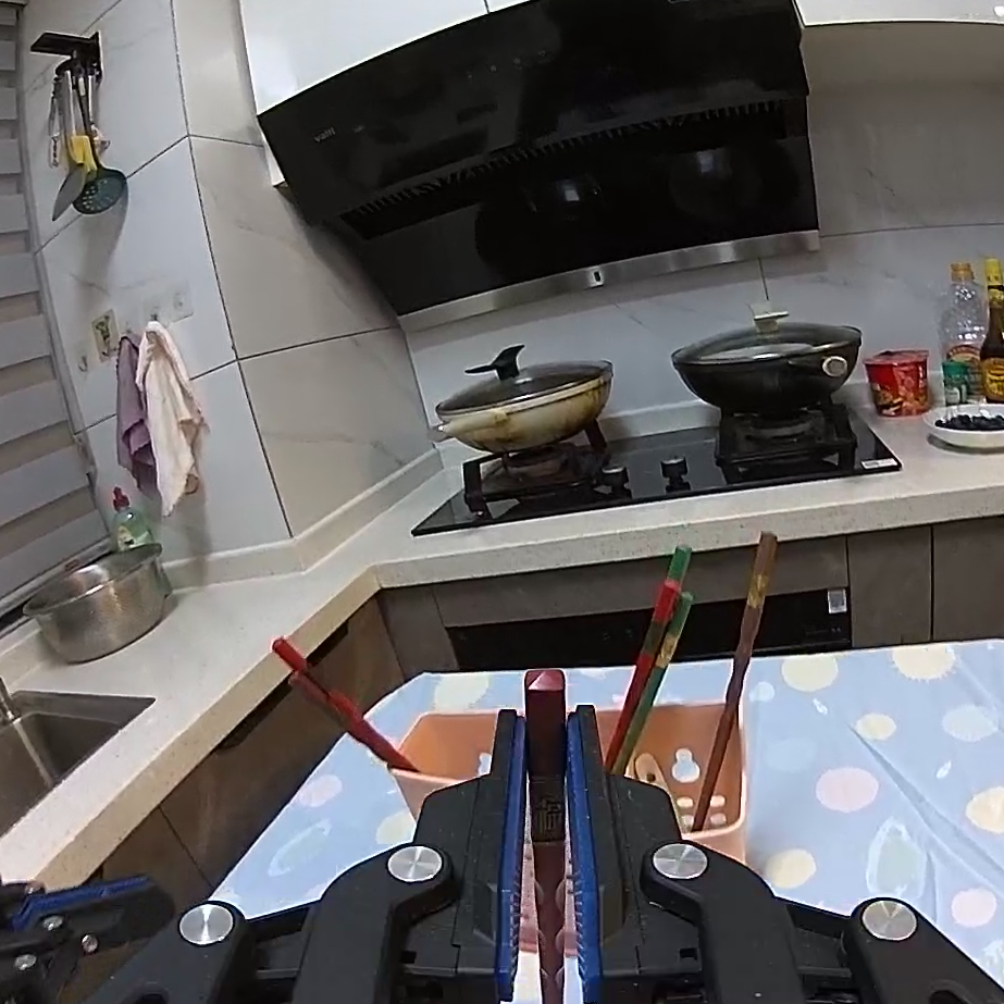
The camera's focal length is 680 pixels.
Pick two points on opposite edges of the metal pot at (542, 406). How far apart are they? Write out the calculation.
Actual size ≈ 24.0 cm
Edges: (461, 391), (597, 415)
Size in the image = sqrt((597 - 461)^2 + (415 - 391)^2) = 138 px
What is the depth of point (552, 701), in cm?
11.5
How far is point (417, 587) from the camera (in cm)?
100.1
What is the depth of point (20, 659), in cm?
89.2
